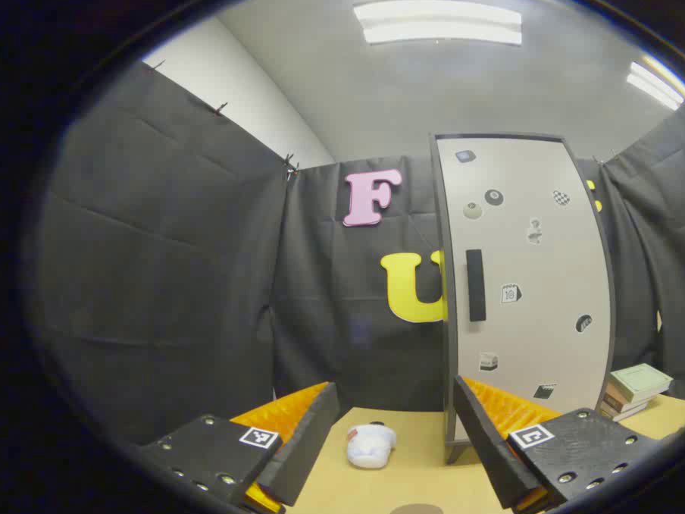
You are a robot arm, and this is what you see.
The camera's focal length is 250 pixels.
Q: Please compare the spot at (286, 330) and the spot at (310, 128) and say which is nearer to the camera. Reply in plain English.
A: The spot at (286, 330), it seems.
Q: Quick sanity check: the spot at (476, 281) more than 54 cm out from the camera? Yes or no?
A: No
Q: Quick check: how far is the spot at (310, 128) from the spot at (287, 167)? In centimetres, please. Reply in plain English.
A: Estimated: 139.0 cm.
Q: Camera distance of the spot at (287, 167)? In centimetres, please. Reply in plain English.
A: I'd estimate 140.4 cm.
Q: what depth is the spot at (334, 330) at
In centimetres, please. Reply in plain English.
A: It's 104.9 cm away.
Q: Which has more distance from the camera: the spot at (508, 118) or the spot at (344, 322)? Reply in plain English.
A: The spot at (508, 118), it's more distant.
